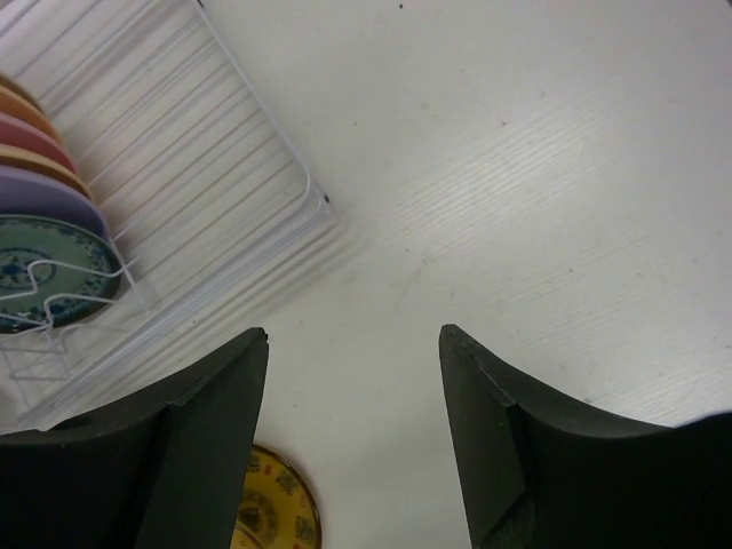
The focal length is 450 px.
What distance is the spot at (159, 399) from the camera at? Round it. 9 cm.
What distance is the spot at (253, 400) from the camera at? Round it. 13 cm.
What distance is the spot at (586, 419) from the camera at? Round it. 7 cm.
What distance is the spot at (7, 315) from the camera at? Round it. 38 cm.
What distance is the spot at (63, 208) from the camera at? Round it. 36 cm.
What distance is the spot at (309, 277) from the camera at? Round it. 39 cm.
